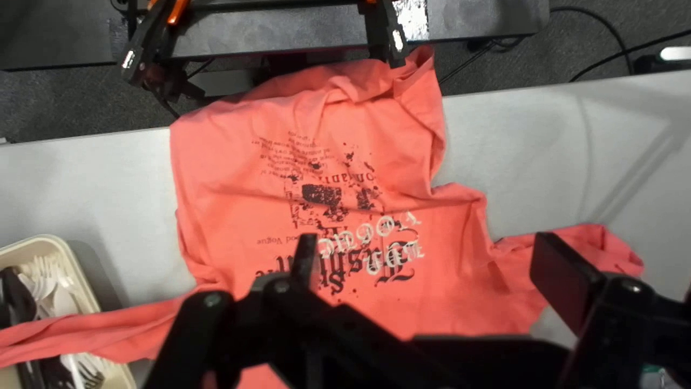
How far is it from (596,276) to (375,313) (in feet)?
1.340

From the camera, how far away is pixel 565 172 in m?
0.518

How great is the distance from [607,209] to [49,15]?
70.4 cm

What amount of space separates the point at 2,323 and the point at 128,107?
1.016m

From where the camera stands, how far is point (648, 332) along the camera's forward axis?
3.51 inches

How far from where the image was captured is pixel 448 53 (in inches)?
51.47

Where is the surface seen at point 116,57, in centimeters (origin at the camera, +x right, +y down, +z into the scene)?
(-24.8, -14.9, 42.7)

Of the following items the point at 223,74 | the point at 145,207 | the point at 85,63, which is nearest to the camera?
the point at 85,63

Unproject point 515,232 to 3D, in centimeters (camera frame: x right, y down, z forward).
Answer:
(22.3, 4.9, 52.3)

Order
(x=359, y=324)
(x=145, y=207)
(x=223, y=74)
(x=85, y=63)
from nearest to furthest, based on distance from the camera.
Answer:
(x=359, y=324)
(x=85, y=63)
(x=145, y=207)
(x=223, y=74)

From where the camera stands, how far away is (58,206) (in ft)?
1.597

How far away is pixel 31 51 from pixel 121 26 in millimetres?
98

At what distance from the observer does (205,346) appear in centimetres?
9.0

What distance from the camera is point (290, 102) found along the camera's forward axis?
0.504 m

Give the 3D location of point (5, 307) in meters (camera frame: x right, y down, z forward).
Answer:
(-0.409, 0.134, 0.474)

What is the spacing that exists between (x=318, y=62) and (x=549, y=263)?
1.632 ft

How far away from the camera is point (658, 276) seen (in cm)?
54.8

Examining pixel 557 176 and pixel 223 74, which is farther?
pixel 223 74

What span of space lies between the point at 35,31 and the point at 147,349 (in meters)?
0.370

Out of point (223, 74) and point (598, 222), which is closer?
point (598, 222)

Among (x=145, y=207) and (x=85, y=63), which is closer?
(x=85, y=63)

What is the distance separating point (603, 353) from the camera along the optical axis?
8.1 cm

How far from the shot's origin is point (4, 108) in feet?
4.281
